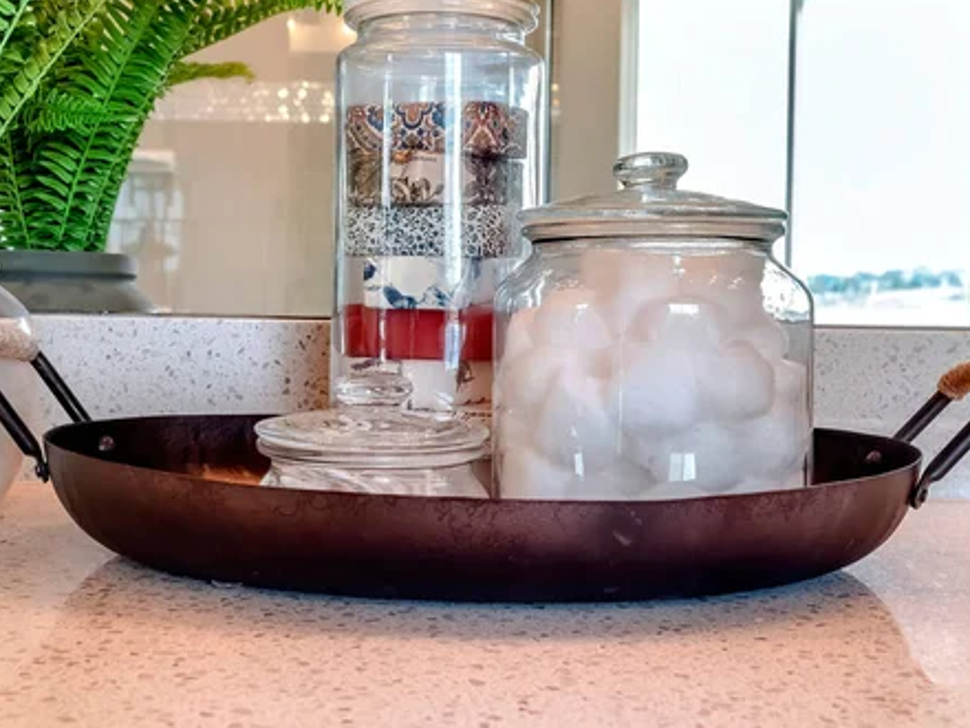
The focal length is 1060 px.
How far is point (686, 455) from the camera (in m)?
0.542
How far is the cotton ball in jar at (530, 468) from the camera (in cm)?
57.1
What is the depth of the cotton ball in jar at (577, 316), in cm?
57.5
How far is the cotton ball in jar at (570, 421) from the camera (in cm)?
55.3
